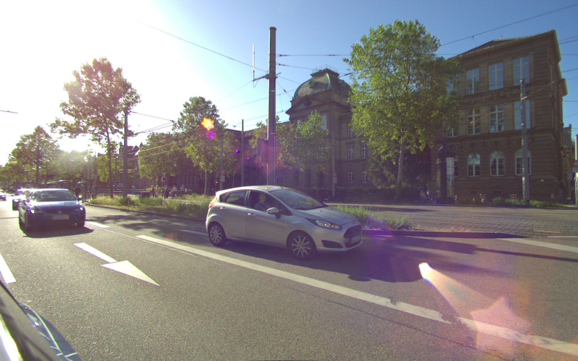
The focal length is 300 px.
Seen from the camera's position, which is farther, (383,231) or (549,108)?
(549,108)

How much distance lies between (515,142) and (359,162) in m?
30.0

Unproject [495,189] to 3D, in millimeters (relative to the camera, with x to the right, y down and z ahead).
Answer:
(22696, 1045, 32246)

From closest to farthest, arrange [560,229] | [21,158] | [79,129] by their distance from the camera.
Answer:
1. [560,229]
2. [79,129]
3. [21,158]

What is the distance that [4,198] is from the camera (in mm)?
39854

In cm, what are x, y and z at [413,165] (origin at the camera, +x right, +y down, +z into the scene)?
(1612, -172, 3756)

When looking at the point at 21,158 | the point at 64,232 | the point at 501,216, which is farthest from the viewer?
the point at 21,158

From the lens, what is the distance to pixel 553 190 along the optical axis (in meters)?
29.0

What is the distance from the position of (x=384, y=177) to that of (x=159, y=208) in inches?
1208

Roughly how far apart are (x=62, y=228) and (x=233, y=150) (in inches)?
1418

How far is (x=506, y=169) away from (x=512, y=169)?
488 millimetres

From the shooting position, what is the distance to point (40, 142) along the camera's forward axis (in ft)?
185

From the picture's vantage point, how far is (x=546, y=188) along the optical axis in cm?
2932

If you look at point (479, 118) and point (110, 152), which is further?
point (479, 118)

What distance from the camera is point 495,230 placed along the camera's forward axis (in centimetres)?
870

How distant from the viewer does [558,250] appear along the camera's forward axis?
6210mm

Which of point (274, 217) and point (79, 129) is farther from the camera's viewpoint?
point (79, 129)

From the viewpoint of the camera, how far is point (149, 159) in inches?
2713

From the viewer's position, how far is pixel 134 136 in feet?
76.1

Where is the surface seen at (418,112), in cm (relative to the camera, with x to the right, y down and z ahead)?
(1172, -572, 2632)

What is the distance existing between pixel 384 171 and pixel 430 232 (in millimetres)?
34369

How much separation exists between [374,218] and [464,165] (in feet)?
101

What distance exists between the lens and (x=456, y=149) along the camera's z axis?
115 ft
